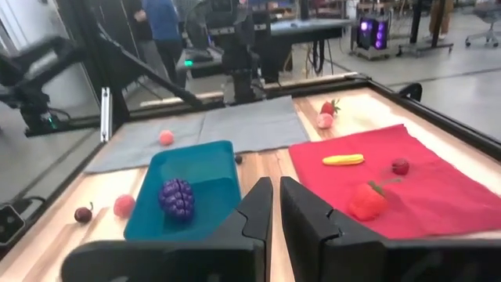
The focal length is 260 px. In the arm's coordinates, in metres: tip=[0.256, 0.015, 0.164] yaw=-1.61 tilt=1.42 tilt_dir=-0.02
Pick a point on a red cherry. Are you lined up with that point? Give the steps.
Red cherry: pixel (401, 165)
Spot straight below the gripper: below the picture
Offset right in the picture: about 0.197 m
Offset up in the picture: about 0.224 m
Picture right, in the arm's axes = (cos(yaw), sin(yaw)) = (cos(-1.61), sin(-1.61)) = (-0.039, -0.999)
Picture up, in the arm's axes = (-sin(yaw), cos(yaw)) = (0.999, -0.039)
Move = offset right * picture right + offset up * picture up = 0.197 * (-0.039, -0.999) + 0.224 * (0.999, -0.039) = (0.216, -0.206) m
Goal = tip + move = (0.256, 0.015) + (0.216, -0.206) = (0.472, -0.191) m
Length of the move = sqrt(0.216^2 + (-0.206)^2) = 0.298 m
Lined up (within 0.02 m)? 0.298 >= 0.02, so no
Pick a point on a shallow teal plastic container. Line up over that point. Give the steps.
Shallow teal plastic container: pixel (200, 164)
Spot straight below the gripper: below the picture
Offset right in the picture: about -0.106 m
Offset up in the picture: about 0.261 m
Picture right, in the arm's axes = (cos(yaw), sin(yaw)) = (cos(-1.61), sin(-1.61)) = (-0.039, -0.999)
Picture up, in the arm's axes = (-sin(yaw), cos(yaw)) = (0.999, -0.039)
Move = offset right * picture right + offset up * picture up = -0.106 * (-0.039, -0.999) + 0.261 * (0.999, -0.039) = (0.265, 0.096) m
Goal = tip + move = (0.256, 0.015) + (0.265, 0.096) = (0.521, 0.111) m
Length of the move = sqrt(0.265^2 + 0.096^2) = 0.282 m
Lined up already (within 0.02 m)? 0.282 >= 0.02, so no
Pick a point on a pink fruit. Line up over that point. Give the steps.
Pink fruit: pixel (126, 202)
Spot straight below the gripper: below the picture
Offset right in the picture: about -0.208 m
Offset up in the picture: about 0.194 m
Picture right, in the arm's axes = (cos(yaw), sin(yaw)) = (cos(-1.61), sin(-1.61)) = (-0.039, -0.999)
Picture up, in the arm's axes = (-sin(yaw), cos(yaw)) = (0.999, -0.039)
Move = offset right * picture right + offset up * picture up = -0.208 * (-0.039, -0.999) + 0.194 * (0.999, -0.039) = (0.202, 0.200) m
Goal = tip + move = (0.256, 0.015) + (0.202, 0.200) = (0.458, 0.215) m
Length of the move = sqrt(0.202^2 + 0.200^2) = 0.284 m
Lined up already (within 0.02 m)? 0.284 >= 0.02, so no
